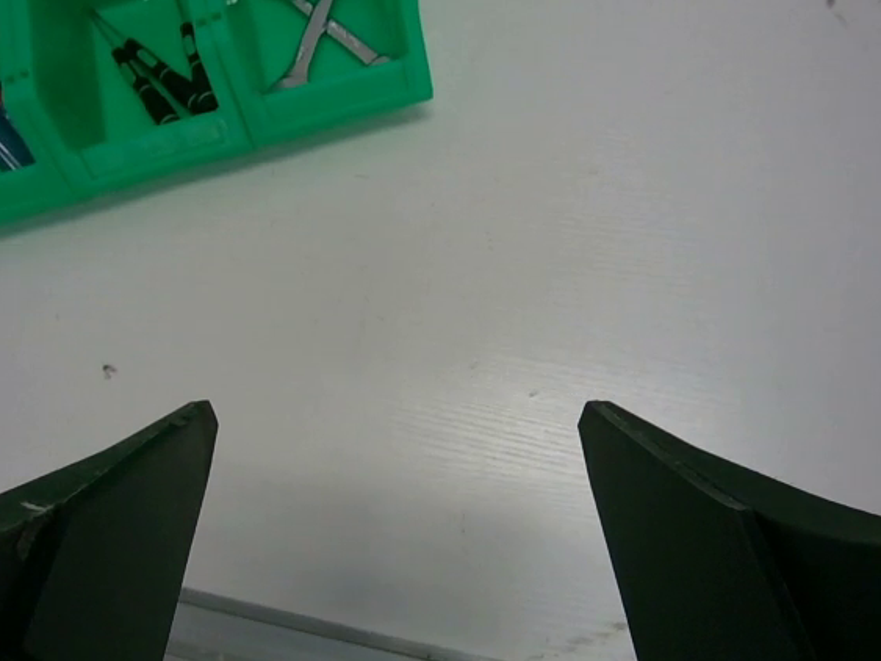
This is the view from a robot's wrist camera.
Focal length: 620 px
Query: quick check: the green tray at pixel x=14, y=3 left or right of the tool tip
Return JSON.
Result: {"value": "left"}
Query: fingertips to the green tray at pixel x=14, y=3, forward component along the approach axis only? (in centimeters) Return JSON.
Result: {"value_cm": 31.5}
